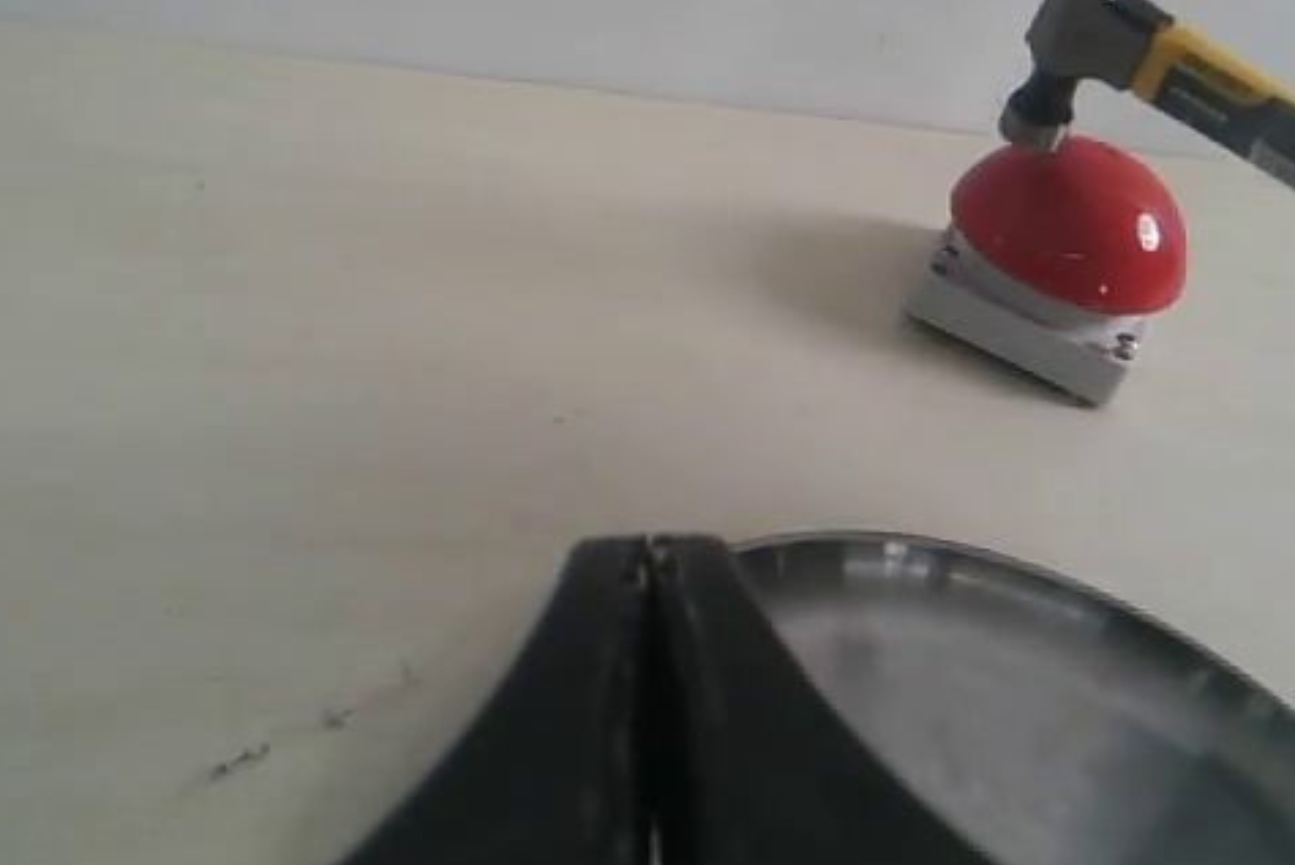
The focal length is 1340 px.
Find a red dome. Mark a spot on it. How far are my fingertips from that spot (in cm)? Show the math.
Where the fingertips would meet: at (654, 635), depth ≈ 12.0 cm
Red dome: at (1080, 222), depth ≈ 48.3 cm
Ahead = object depth − fingertip depth = 48.3 − 12.0 = 36.3 cm
Right of the fingertips ≈ 15.8 cm
Down from the fingertips ≈ -5.2 cm
Distance = √(ahead² + right² + down²) = √(36.3² + 15.8² + (-5.2)²) = 39.9 cm
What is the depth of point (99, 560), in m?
0.37
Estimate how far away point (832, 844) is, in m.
0.07
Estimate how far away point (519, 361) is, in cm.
47.0
